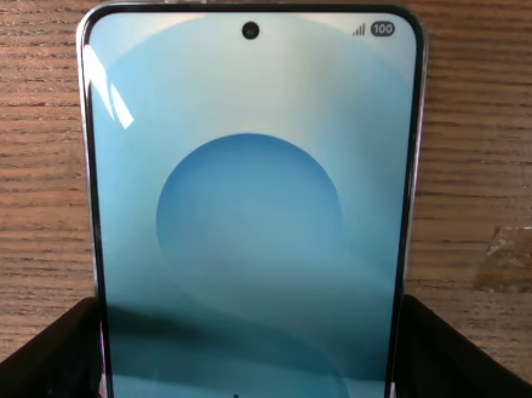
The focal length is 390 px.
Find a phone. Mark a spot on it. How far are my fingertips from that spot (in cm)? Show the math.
Where the fingertips would meet: at (245, 319), depth ≈ 9.5 cm
Phone: at (252, 99), depth ≈ 8.2 cm
Ahead = object depth - fingertip depth = 8.2 - 9.5 = -1.3 cm
Right of the fingertips ≈ 0.2 cm
Down from the fingertips ≈ -5.1 cm
Straight-line distance = sqrt(ahead^2 + right^2 + down^2) = sqrt((-1.3)^2 + 0.2^2 + (-5.1)^2) = 5.3 cm
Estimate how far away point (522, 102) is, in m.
0.089
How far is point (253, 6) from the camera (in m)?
0.079
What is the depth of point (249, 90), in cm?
8.1
